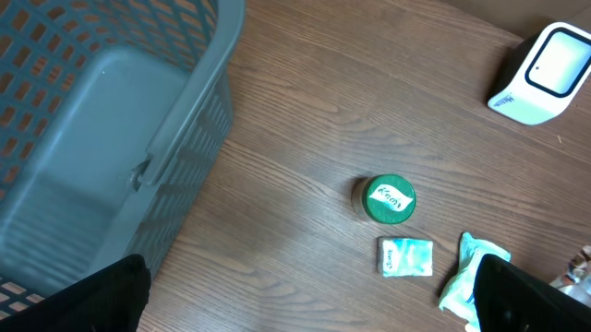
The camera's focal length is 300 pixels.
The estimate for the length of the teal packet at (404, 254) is 7.7 cm.
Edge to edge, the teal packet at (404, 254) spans 5.4 cm.
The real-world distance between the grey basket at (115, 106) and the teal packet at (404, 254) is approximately 48.0 cm.
